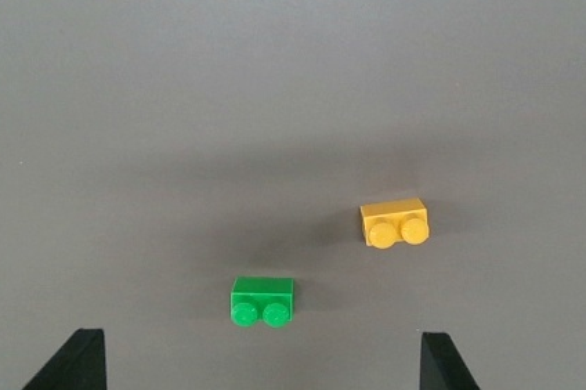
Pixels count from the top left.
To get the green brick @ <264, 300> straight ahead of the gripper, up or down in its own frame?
Down
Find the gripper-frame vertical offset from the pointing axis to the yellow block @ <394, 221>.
Down 4.8 cm
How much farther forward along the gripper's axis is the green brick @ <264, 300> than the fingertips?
37.0 cm
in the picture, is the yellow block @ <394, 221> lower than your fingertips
Nope
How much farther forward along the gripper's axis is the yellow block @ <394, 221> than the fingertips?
35.6 cm
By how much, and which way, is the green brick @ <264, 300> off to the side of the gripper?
Left 2.5 cm
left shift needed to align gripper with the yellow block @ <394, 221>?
Nope
